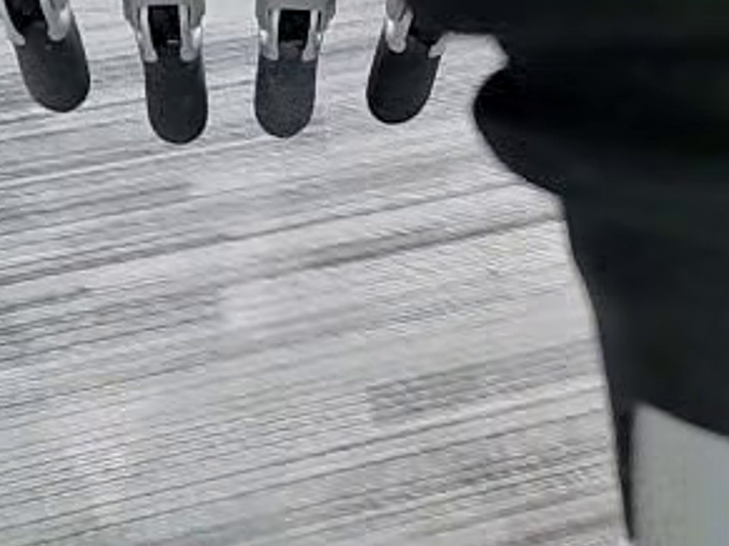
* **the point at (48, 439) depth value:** 46.5 cm
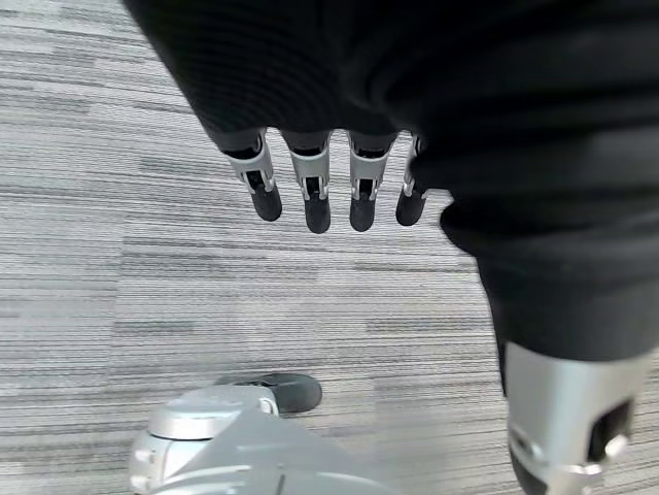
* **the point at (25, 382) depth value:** 44.4 cm
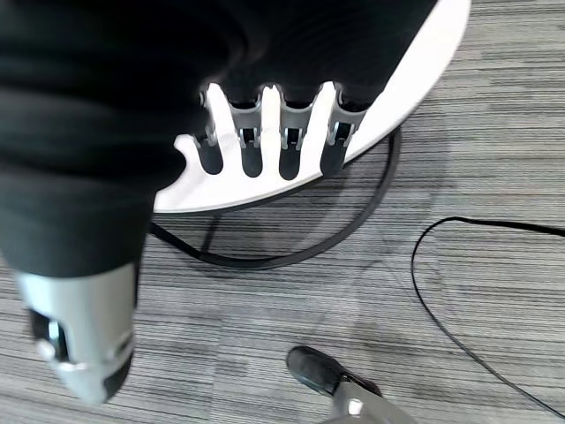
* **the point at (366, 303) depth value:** 53.1 cm
